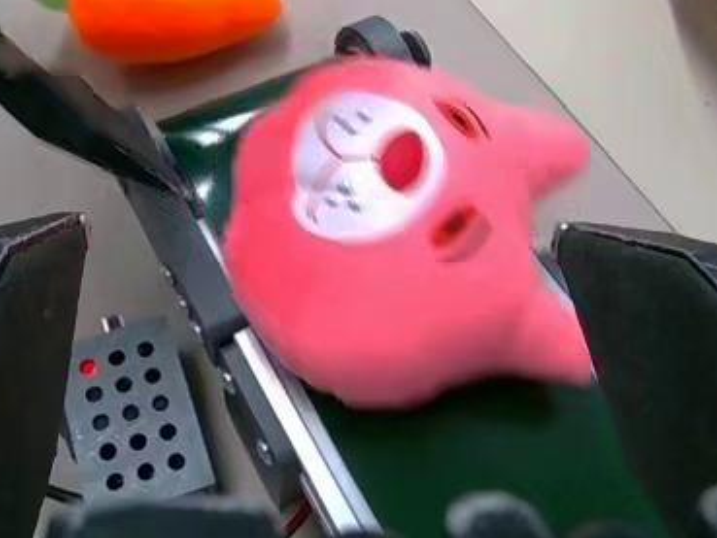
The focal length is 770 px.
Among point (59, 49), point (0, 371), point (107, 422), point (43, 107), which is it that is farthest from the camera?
point (59, 49)

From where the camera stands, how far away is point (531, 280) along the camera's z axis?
0.214 meters

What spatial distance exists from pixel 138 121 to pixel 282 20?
0.140 m

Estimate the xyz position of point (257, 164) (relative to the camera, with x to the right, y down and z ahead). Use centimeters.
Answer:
(-3.0, -3.1, 22.4)

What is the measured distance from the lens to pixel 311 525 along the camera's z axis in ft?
0.848

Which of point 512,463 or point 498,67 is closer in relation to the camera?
point 512,463

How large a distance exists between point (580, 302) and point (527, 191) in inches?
5.27

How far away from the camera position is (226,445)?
0.266m

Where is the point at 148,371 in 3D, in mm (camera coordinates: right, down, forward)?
(-69, 34, 251)

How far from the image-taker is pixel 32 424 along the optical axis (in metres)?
0.076

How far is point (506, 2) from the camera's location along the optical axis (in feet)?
1.298

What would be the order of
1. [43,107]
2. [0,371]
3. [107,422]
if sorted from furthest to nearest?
[107,422], [43,107], [0,371]

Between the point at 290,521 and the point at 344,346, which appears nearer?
the point at 344,346

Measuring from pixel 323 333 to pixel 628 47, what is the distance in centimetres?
26.4

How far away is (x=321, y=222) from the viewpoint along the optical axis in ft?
0.686

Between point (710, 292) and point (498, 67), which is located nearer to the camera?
point (710, 292)

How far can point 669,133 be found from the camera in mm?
361

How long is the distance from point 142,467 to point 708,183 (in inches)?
10.39

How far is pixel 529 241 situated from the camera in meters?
0.220

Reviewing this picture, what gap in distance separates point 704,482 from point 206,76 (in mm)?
299

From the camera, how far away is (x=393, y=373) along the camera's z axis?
0.206 meters

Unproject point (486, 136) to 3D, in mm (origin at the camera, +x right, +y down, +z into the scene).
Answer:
(37, -38, 224)

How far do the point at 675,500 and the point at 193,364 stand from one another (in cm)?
21.5
